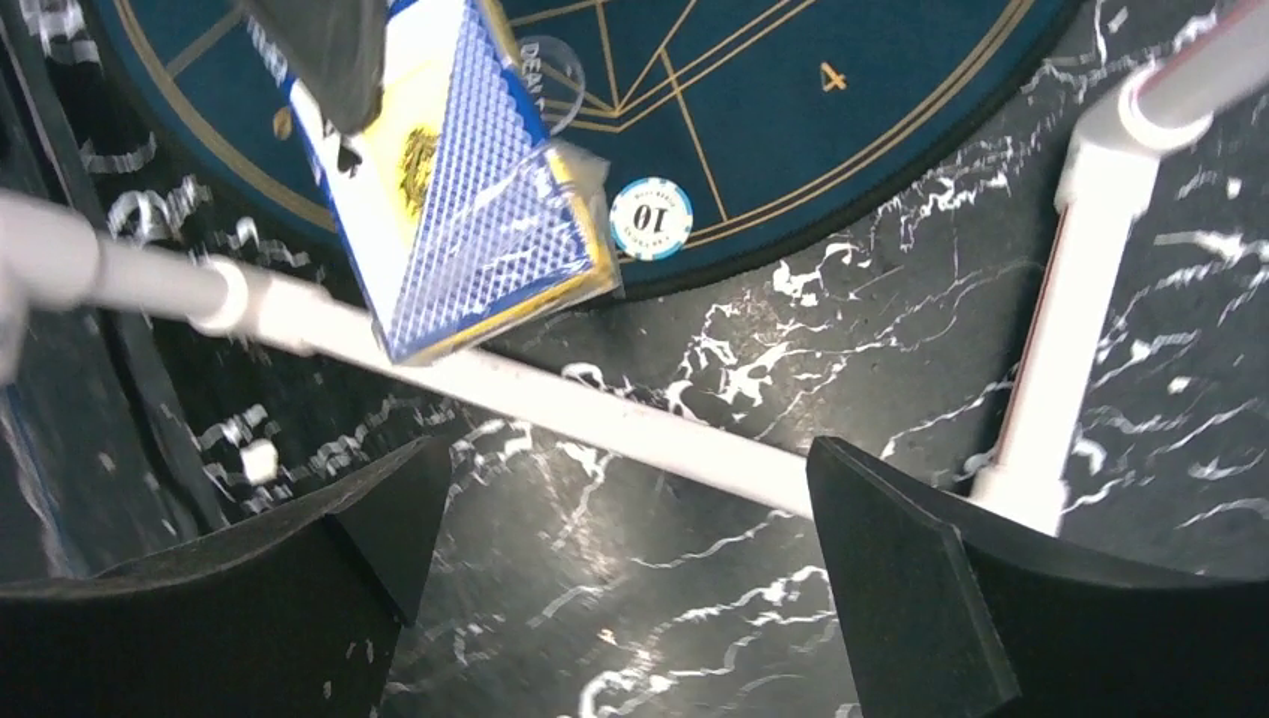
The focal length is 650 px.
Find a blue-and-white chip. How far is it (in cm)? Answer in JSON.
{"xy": [650, 216], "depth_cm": 31.1}
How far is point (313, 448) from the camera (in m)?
0.336
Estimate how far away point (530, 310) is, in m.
0.167
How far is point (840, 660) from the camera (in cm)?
29.5
